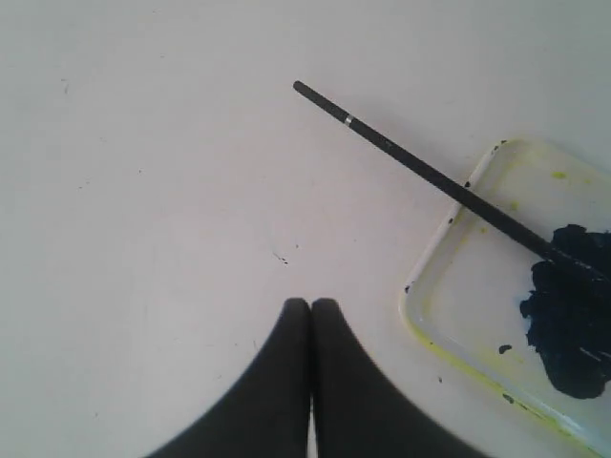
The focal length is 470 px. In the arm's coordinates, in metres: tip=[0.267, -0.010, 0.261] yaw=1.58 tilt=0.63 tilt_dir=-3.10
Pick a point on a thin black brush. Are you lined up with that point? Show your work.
Thin black brush: pixel (420, 170)
Where the gripper would land if it went straight down: (313, 337)
Error right in the picture ≈ 0.084 m
Error up in the picture ≈ 0.127 m
Picture right, in the arm's axes = (cos(yaw), sin(yaw)) = (cos(1.58), sin(1.58)) = (-0.009, 1.000)
Picture up, in the arm's axes = (-sin(yaw), cos(yaw)) = (-1.000, -0.009)
Move = error right * picture right + error up * picture up = 0.084 * (-0.009, 1.000) + 0.127 * (-1.000, -0.009) = (-0.128, 0.083) m
Target = tip + move = (0.267, -0.010) + (-0.128, 0.083) = (0.139, 0.073) m
Length of the move = sqrt((-0.128)^2 + 0.083^2) = 0.153 m
Lined up (within 0.02 m)? 0.153 >= 0.02, so no
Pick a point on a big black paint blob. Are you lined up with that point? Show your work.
Big black paint blob: pixel (571, 320)
Where the gripper would land if it went straight down: (313, 337)
Error right in the picture ≈ 0.192 m
Error up in the picture ≈ 0.013 m
Picture right, in the arm's axes = (cos(yaw), sin(yaw)) = (cos(1.58), sin(1.58)) = (-0.009, 1.000)
Picture up, in the arm's axes = (-sin(yaw), cos(yaw)) = (-1.000, -0.009)
Move = error right * picture right + error up * picture up = 0.192 * (-0.009, 1.000) + 0.013 * (-1.000, -0.009) = (-0.015, 0.192) m
Target = tip + move = (0.267, -0.010) + (-0.015, 0.192) = (0.252, 0.182) m
Length of the move = sqrt((-0.015)^2 + 0.192^2) = 0.193 m
Lined up (within 0.02 m)? 0.193 >= 0.02, so no
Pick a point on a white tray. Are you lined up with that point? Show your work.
White tray: pixel (450, 287)
Where the gripper would land if it went straight down: (313, 337)
Error right in the picture ≈ 0.106 m
Error up in the picture ≈ 0.038 m
Picture right, in the arm's axes = (cos(yaw), sin(yaw)) = (cos(1.58), sin(1.58)) = (-0.009, 1.000)
Picture up, in the arm's axes = (-sin(yaw), cos(yaw)) = (-1.000, -0.009)
Move = error right * picture right + error up * picture up = 0.106 * (-0.009, 1.000) + 0.038 * (-1.000, -0.009) = (-0.039, 0.106) m
Target = tip + move = (0.267, -0.010) + (-0.039, 0.106) = (0.228, 0.096) m
Length of the move = sqrt((-0.039)^2 + 0.106^2) = 0.113 m
Lined up (within 0.02 m)? 0.113 >= 0.02, so no
